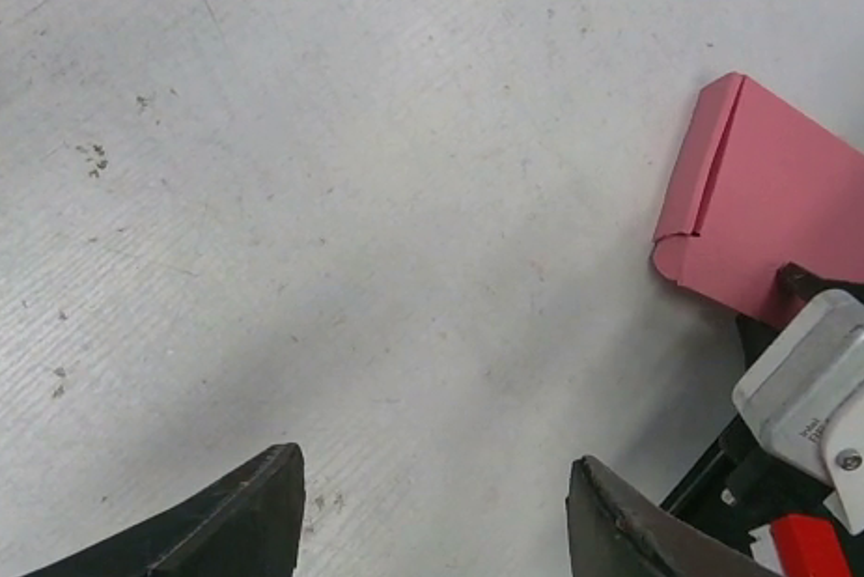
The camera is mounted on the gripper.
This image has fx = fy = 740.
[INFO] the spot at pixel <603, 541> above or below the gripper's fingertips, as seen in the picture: Below
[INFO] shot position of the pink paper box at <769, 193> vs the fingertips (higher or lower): Higher
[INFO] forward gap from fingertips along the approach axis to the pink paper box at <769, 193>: 19.7 cm
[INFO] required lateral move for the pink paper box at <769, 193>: Right
